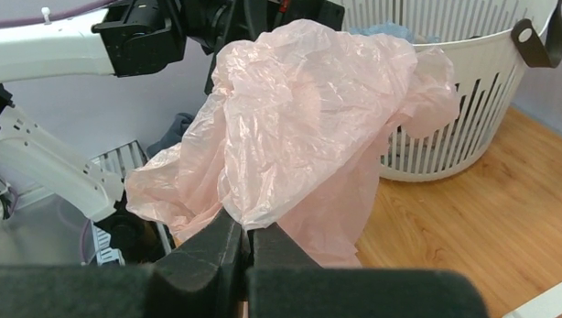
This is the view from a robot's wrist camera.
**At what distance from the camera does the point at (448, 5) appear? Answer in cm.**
Estimated at 72.2 centimetres.

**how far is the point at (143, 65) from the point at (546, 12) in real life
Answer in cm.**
roughly 51.8 centimetres

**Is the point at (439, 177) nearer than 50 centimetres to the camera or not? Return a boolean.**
False

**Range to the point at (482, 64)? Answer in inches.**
The camera is 18.9 inches from the point at (482, 64).

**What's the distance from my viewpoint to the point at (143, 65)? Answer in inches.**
Around 15.4 inches.

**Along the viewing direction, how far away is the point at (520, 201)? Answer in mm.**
It's roughly 650 millimetres from the lens.

